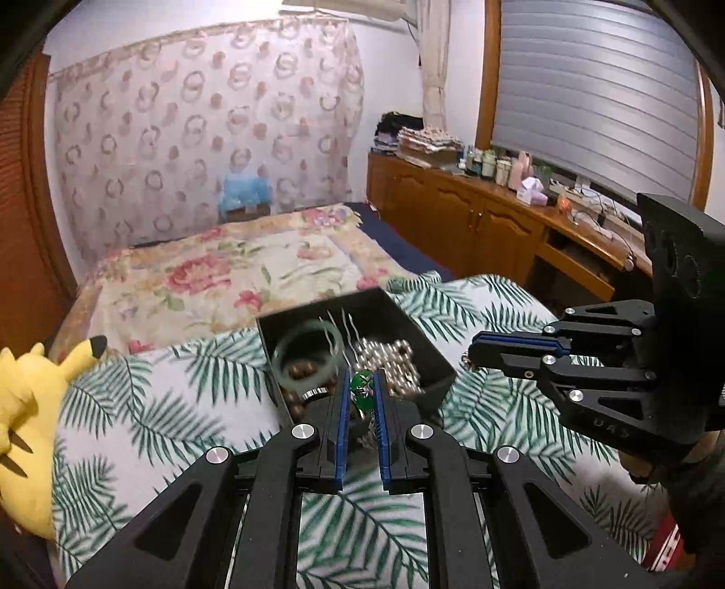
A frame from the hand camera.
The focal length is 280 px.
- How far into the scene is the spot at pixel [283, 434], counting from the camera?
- Along the camera's viewing axis, the spot at pixel [283, 434] is 7.9 cm out.
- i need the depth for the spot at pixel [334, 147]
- The distance between the lens and the spot at pixel [334, 147] is 181.3 cm.
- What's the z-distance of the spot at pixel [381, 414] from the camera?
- The range from the camera to the spot at pixel [381, 414] is 9.3 cm.
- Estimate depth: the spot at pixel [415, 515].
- The spot at pixel [415, 515] lies at roughly 16.3 cm from the camera.
